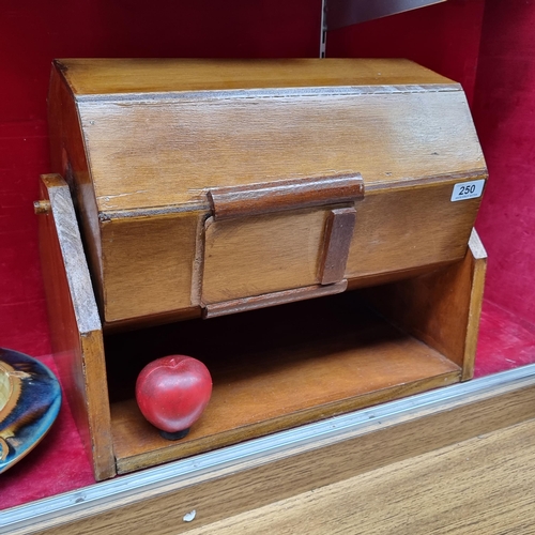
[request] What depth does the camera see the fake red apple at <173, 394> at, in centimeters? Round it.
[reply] That's 86 cm.
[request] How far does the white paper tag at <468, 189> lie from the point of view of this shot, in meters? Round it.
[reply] Somewhere near 0.95 m.
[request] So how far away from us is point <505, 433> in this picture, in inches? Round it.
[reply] It's 42 in away.
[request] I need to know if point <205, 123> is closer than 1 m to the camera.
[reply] yes
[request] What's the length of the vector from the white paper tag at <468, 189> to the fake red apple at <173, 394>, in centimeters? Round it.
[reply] My estimate is 38 cm.
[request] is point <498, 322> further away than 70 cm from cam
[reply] yes
